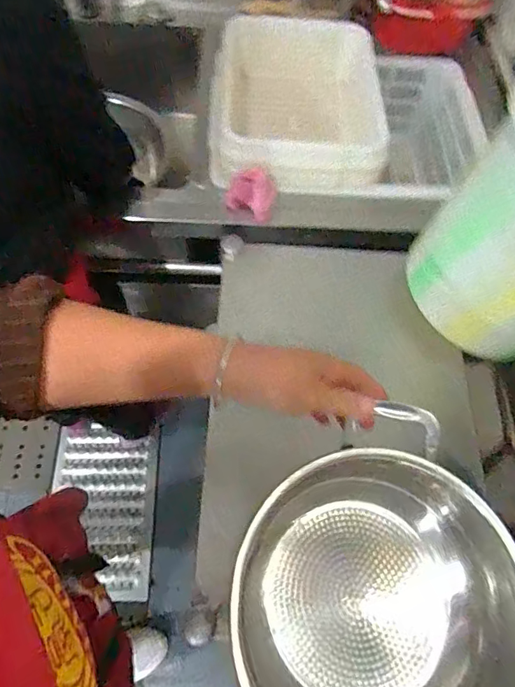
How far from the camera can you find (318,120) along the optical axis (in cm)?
100.2

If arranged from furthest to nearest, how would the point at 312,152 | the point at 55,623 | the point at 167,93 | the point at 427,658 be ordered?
the point at 167,93, the point at 312,152, the point at 427,658, the point at 55,623

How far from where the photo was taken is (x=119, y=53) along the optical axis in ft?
3.445

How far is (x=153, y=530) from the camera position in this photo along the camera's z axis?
4.222 ft

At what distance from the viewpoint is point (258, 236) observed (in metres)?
0.810

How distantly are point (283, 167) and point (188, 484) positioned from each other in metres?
0.908

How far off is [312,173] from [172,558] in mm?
1016

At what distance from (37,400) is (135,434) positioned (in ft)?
3.559

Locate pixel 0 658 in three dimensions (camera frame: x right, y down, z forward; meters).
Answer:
(-0.142, 0.173, 0.265)

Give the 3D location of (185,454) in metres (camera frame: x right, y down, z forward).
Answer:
(-0.207, 0.317, 1.362)

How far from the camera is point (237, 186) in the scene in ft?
2.605

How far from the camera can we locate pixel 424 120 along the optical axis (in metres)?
1.089

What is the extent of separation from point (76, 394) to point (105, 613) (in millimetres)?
384

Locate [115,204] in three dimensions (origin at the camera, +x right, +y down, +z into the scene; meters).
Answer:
(-0.256, -0.251, 0.830)

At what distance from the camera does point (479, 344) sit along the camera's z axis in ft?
2.173

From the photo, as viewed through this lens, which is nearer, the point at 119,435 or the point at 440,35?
the point at 440,35

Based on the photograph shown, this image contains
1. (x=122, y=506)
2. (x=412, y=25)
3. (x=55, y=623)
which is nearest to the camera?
(x=55, y=623)

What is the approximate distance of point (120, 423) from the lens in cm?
139.7

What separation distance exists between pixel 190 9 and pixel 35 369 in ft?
3.427

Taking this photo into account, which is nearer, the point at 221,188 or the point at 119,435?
the point at 221,188

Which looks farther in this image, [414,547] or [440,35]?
[440,35]

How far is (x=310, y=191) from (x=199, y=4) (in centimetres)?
57.9

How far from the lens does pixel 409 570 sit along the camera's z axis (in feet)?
1.581
